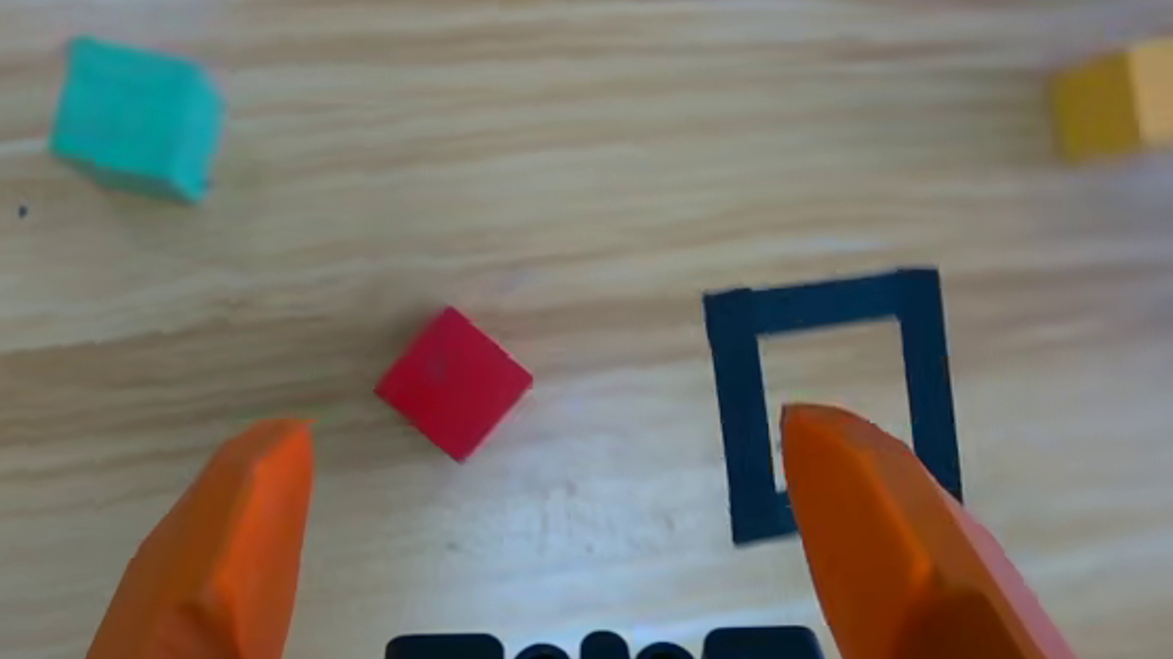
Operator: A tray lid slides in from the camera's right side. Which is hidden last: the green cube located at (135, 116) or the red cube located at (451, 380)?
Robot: The green cube
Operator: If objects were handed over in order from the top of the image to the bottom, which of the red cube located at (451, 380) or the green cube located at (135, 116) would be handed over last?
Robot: The red cube
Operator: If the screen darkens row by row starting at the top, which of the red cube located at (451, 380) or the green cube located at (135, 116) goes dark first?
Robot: The green cube
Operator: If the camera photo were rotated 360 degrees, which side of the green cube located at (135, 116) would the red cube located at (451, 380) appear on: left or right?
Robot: Right
